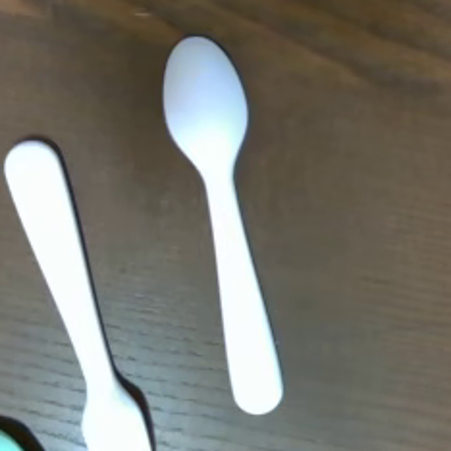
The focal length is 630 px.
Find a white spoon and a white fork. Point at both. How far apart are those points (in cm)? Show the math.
White spoon: pixel (205, 97), depth ≈ 25.6 cm
White fork: pixel (114, 424), depth ≈ 27.0 cm
Difference in the image plane ≈ 14.3 cm
Depth difference = 27.0 − 25.6 = 1.4 cm
Distance = √(difference in the image plane² + depth difference²) = √(14.3² + 1.4²) = 14.4 cm
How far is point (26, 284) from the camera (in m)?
0.263
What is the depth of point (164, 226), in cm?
26.6
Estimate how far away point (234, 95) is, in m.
0.257
